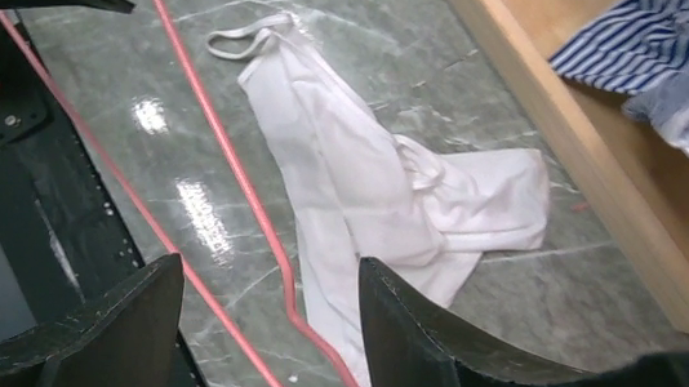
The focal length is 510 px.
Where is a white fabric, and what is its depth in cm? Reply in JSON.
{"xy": [372, 195], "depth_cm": 43.2}
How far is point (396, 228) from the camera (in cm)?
42.6
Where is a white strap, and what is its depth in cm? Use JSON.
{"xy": [259, 31], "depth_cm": 46.7}
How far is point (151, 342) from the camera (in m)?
0.11
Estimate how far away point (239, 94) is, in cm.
49.3
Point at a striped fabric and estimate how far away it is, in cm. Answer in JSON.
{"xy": [632, 47], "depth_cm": 41.5}
